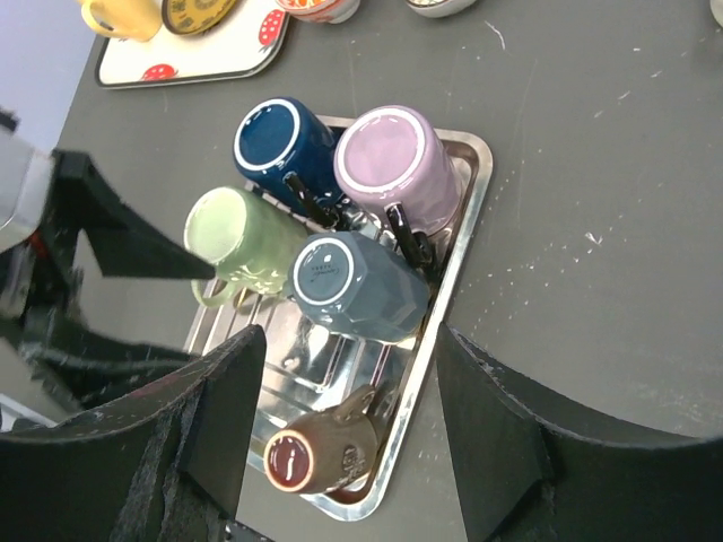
What translation vector, in mm, points from the camera to the brown mug? Axes: x right, y up, z backward.
(-26, -124, -311)

